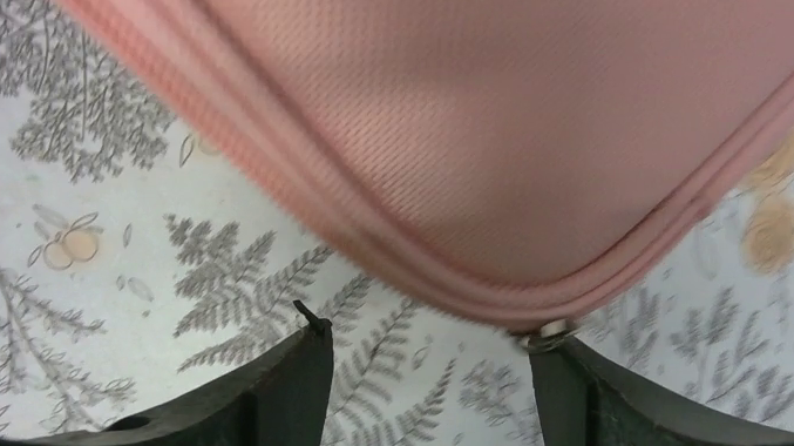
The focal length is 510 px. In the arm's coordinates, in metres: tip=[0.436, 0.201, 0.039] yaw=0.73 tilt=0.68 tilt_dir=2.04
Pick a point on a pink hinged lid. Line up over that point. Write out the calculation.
Pink hinged lid: at (502, 130)
Going straight down, the gripper lands at: (410, 296)
Error right in the image: about 0.000 m
Error up in the image: about 0.054 m
Image right, in the arm's axes = (cos(yaw), sin(yaw)) = (cos(0.73), sin(0.73)) = (0.745, 0.667)
Image up, in the arm's axes = (-sin(yaw), cos(yaw)) = (-0.667, 0.745)
Move = error right * image right + error up * image up = 0.000 * (0.745, 0.667) + 0.054 * (-0.667, 0.745) = (-0.036, 0.040) m
New position = tip + move = (0.436, 0.201) + (-0.036, 0.040) = (0.400, 0.241) m
Distance to move = sqrt((-0.036)^2 + 0.040^2) = 0.054 m
Lined up before the move (within 0.02 m)? 0.054 >= 0.02, so no
